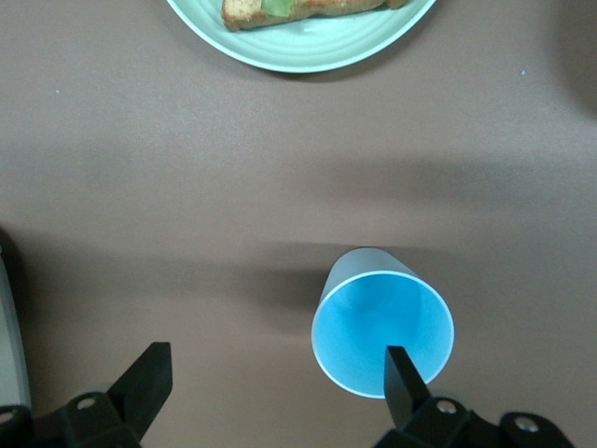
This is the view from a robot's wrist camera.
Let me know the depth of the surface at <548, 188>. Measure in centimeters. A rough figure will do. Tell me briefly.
Maybe 25 cm.
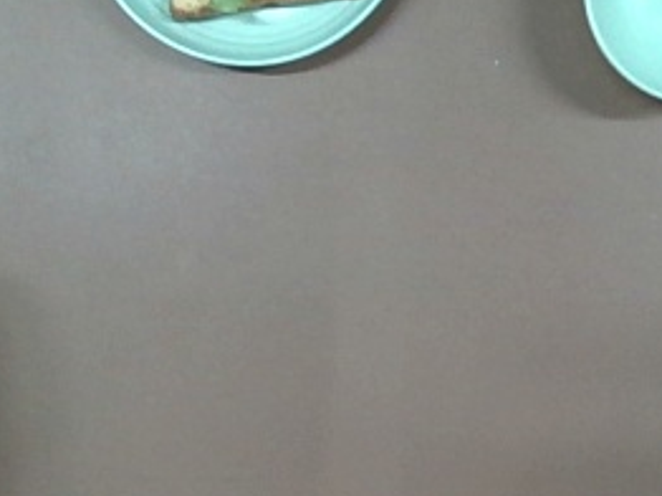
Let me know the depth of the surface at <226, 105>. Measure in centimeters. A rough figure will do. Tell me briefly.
Maybe 62 cm.
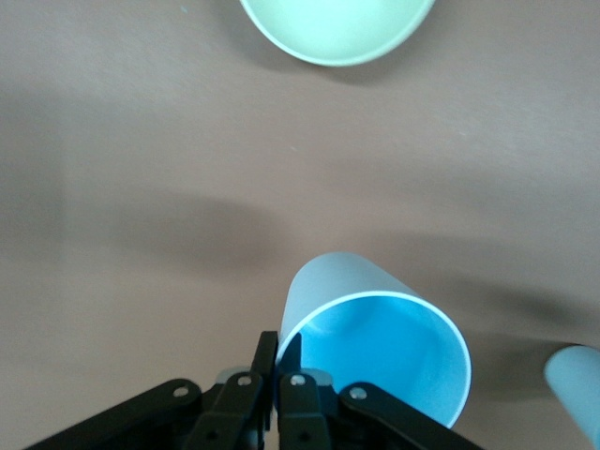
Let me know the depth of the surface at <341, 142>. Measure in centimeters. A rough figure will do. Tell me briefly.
Maybe 31 cm.
